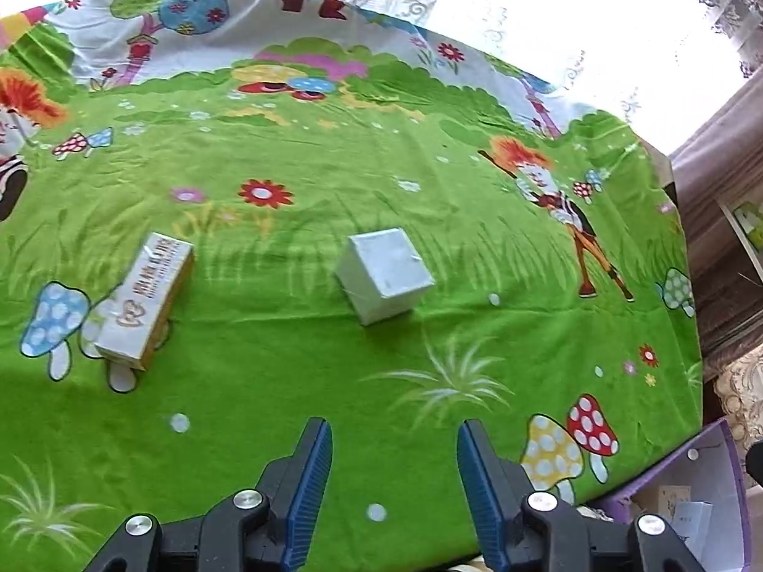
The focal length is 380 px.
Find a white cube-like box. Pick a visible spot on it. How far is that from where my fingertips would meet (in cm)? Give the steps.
Where the fingertips would meet: at (391, 427), depth ≈ 13.1 cm
White cube-like box: at (385, 275), depth ≈ 21.4 cm
Ahead = object depth − fingertip depth = 21.4 − 13.1 = 8.3 cm
Right of the fingertips ≈ -0.3 cm
Down from the fingertips ≈ -6.5 cm
Total distance = √(ahead² + right² + down²) = √(8.3² + (-0.3)² + (-6.5)²) = 10.5 cm
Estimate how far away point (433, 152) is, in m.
0.363
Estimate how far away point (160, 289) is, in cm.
17.8
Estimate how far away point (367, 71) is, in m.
0.408
